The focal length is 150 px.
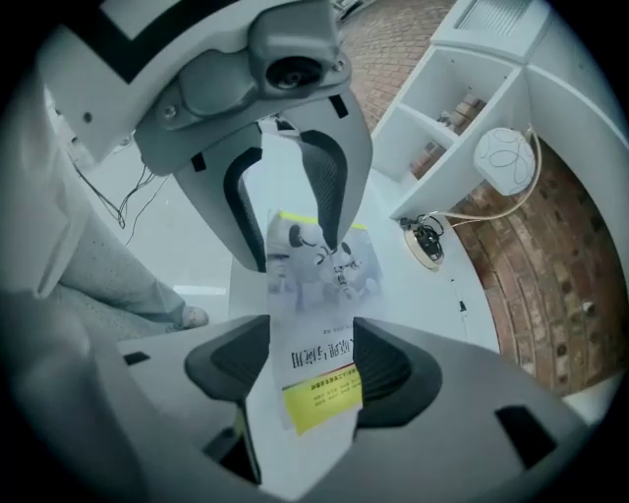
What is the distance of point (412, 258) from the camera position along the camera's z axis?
1.087 ft

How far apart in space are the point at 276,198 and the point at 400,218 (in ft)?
1.115

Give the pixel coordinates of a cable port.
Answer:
[428,241]

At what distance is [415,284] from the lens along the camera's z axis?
287 mm

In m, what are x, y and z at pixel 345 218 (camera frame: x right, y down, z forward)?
(0.028, -0.024, 0.120)

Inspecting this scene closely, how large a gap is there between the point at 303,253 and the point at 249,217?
105 mm

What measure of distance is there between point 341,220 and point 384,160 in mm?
548

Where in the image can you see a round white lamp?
[507, 157]

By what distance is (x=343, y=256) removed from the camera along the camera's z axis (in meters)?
0.225

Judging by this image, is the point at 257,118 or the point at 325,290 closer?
the point at 257,118

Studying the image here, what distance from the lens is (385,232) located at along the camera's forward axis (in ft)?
1.114

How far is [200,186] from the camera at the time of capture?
7.5 centimetres

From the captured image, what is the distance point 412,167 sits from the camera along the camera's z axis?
56.9 centimetres

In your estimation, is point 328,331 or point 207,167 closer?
point 207,167

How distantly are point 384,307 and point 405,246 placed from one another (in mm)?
210

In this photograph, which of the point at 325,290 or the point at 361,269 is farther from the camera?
the point at 361,269

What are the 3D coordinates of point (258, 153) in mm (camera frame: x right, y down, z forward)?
(-32, -58, 80)

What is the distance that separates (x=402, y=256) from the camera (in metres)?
0.317

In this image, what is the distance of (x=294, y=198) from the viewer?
267mm
